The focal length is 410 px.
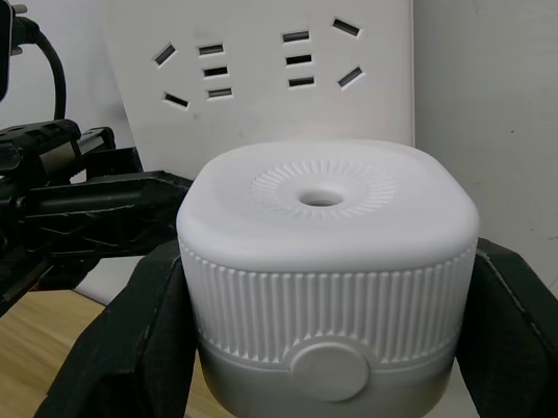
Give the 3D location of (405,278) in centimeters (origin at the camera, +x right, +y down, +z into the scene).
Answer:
(2.0, 1.1, 6.3)

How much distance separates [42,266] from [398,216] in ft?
0.380

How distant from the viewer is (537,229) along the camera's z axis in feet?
0.563

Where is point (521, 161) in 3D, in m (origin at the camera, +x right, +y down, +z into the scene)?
(0.096, -0.019, 0.158)

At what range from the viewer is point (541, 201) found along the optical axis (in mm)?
164

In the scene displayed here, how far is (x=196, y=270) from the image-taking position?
70 mm

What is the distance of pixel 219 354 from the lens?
75 millimetres

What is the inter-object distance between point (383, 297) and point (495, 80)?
119 millimetres

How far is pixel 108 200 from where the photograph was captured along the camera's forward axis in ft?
0.405

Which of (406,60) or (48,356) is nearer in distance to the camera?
(406,60)

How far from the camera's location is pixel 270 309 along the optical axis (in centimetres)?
6.6

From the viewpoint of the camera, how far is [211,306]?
0.232 feet

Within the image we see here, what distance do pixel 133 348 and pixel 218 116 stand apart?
75 millimetres

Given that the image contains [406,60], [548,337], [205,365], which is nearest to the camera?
[548,337]

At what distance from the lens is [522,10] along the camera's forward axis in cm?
12.9

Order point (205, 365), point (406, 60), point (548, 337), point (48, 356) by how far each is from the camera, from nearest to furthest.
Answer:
1. point (548, 337)
2. point (205, 365)
3. point (406, 60)
4. point (48, 356)

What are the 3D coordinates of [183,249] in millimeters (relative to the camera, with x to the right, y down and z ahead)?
(-17, 7, 72)

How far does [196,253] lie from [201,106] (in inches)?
2.41

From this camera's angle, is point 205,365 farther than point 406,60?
No

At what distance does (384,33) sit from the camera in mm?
102

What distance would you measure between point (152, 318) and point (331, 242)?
0.102 ft
